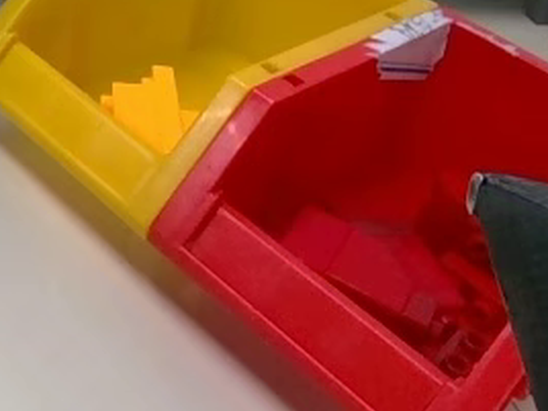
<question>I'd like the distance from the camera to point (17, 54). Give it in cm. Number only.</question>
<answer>30.9</answer>
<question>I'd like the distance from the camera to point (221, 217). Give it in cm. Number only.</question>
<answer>26.7</answer>
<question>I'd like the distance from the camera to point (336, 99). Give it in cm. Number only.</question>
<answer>30.4</answer>
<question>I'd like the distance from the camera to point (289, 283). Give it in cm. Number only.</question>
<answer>25.5</answer>
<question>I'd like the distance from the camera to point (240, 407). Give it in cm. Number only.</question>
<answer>26.8</answer>
